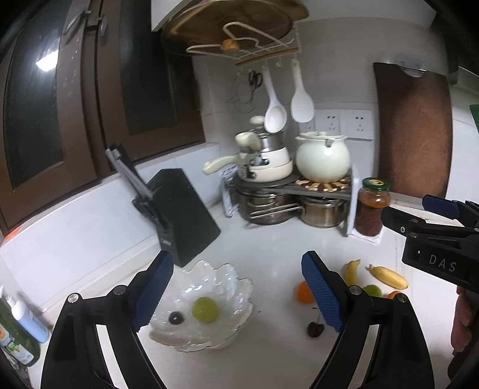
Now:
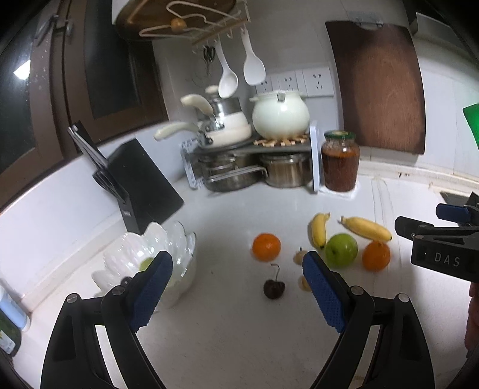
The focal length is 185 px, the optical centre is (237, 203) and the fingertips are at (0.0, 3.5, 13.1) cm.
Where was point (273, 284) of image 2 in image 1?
[315, 326]
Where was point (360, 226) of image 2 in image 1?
[385, 275]
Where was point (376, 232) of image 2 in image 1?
[397, 282]
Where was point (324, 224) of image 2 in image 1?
[356, 272]
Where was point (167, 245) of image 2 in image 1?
[215, 285]
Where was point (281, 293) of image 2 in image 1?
[321, 332]
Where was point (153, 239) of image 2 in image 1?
[202, 278]
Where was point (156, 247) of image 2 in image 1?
[205, 286]
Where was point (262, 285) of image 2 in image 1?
[306, 327]
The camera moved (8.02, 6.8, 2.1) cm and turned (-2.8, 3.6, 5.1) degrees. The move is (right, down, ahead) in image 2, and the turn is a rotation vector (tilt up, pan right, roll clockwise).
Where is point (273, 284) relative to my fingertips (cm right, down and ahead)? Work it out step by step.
Same point in image 1: (315, 326)
Lens distortion: too large to triangulate
Estimated depth ≈ 21.9 cm
Right of the camera ≈ 4.7 cm
Down from the camera ≈ 10.6 cm
Offset = (right, down, depth) - fingertips = (4.7, 10.6, 21.9) - (0.0, 3.5, 13.1) = (4.7, 7.1, 8.8) cm
Would closing now pinch that exact spot? no
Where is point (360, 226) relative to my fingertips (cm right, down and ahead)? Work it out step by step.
Same point in image 1: (385, 275)
Lens distortion: too large to triangulate
Estimated depth ≈ 27.0 cm
Right of the camera ≈ 21.7 cm
Down from the camera ≈ 4.0 cm
Offset = (right, down, depth) - fingertips = (21.7, 4.0, 27.0) - (0.0, 3.5, 13.1) = (21.7, 0.5, 13.9) cm
Would closing now pinch that exact spot? no
